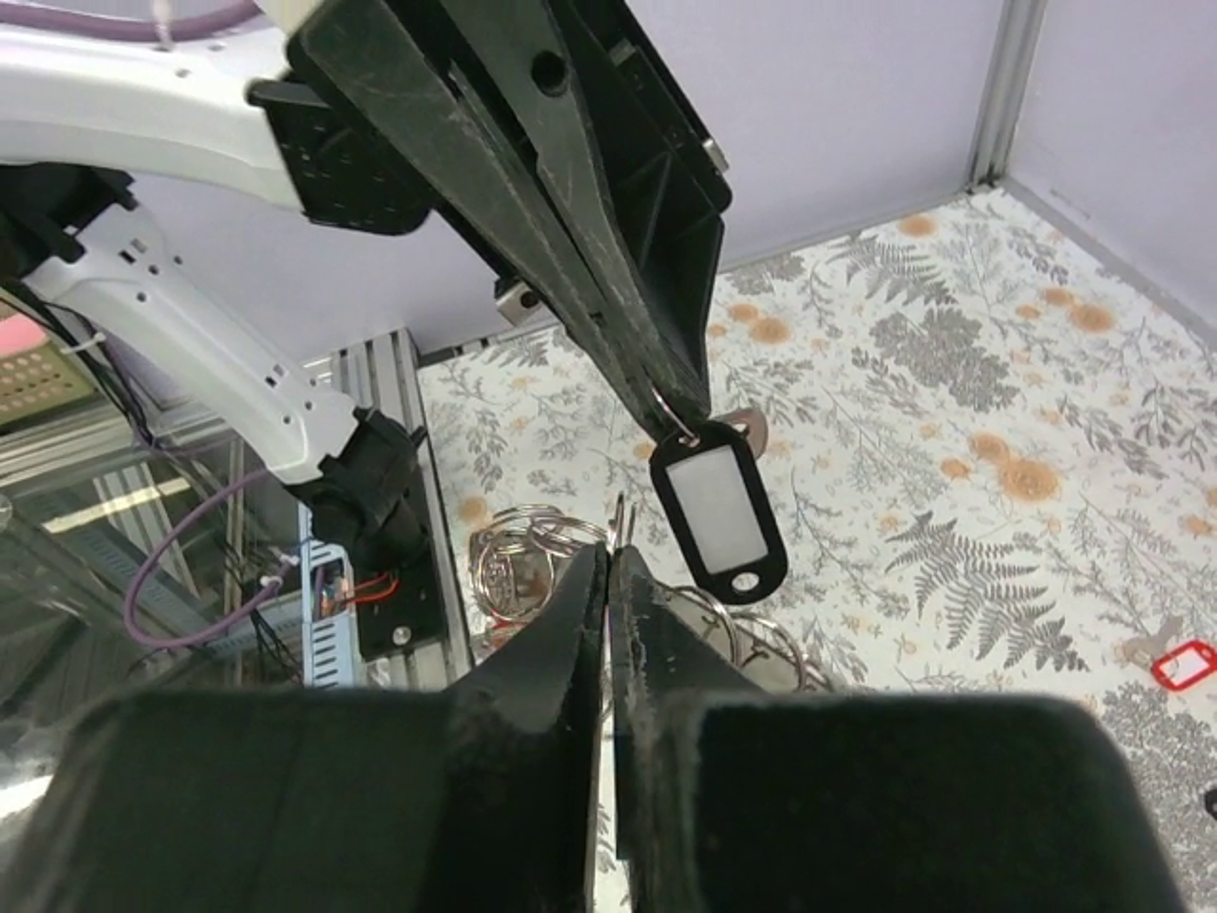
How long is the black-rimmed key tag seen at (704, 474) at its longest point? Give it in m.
From one end to the other, the black-rimmed key tag seen at (704, 474) is roughly 0.039 m.
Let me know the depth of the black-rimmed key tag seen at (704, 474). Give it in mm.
Seen from the camera, the black-rimmed key tag seen at (704, 474) lies at a depth of 154 mm.
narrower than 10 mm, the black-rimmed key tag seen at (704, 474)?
no
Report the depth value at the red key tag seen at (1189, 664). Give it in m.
From where the picture was taken, the red key tag seen at (1189, 664) is about 0.490 m away.
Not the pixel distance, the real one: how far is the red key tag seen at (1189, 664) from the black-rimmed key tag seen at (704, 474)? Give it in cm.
distance from the red key tag seen at (1189, 664) to the black-rimmed key tag seen at (704, 474) is roughly 51.3 cm
